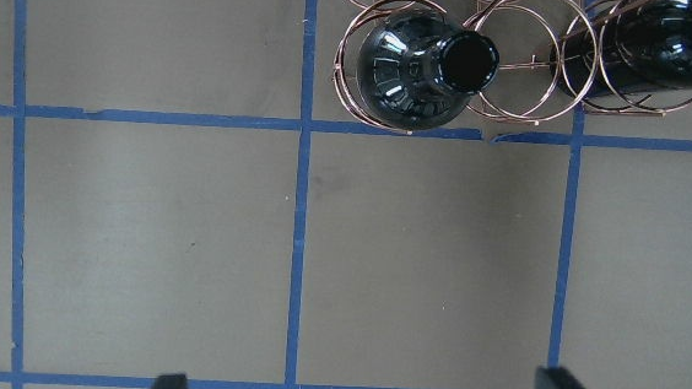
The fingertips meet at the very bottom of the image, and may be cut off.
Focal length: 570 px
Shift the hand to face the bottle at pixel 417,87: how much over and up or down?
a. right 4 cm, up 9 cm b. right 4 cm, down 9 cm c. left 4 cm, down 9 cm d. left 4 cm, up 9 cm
a
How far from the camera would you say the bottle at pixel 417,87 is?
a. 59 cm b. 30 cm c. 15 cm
b
